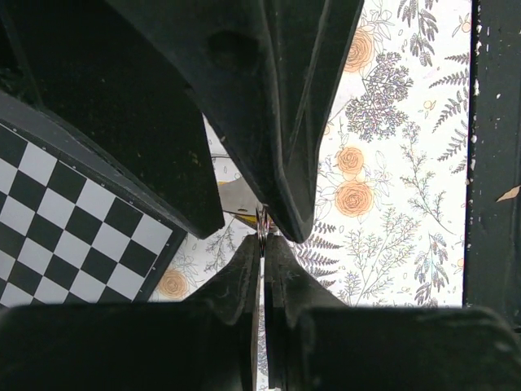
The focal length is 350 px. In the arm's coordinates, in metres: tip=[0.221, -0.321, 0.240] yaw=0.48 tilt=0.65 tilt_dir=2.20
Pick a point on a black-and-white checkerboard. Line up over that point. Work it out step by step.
Black-and-white checkerboard: at (37, 239)
Spot straight below the gripper: (294, 169)
Error right in the image ~ -0.296 m
Error up in the image ~ -0.085 m
Image right, in the arm's axes = (cos(yaw), sin(yaw)) = (cos(0.48), sin(0.48)) = (0.887, 0.462)
Image up, in the arm's axes = (-sin(yaw), cos(yaw)) = (-0.462, 0.887)
Move = error right * image right + error up * image up = -0.296 * (0.887, 0.462) + (-0.085) * (-0.462, 0.887) = (-0.223, -0.212) m
Goal = tip + move = (0.221, -0.321) + (-0.223, -0.212) = (-0.002, -0.533) m
Length of the move = sqrt((-0.223)**2 + (-0.212)**2) = 0.308 m
Lined up to begin with (within 0.02 m)? 0.308 >= 0.02, so no
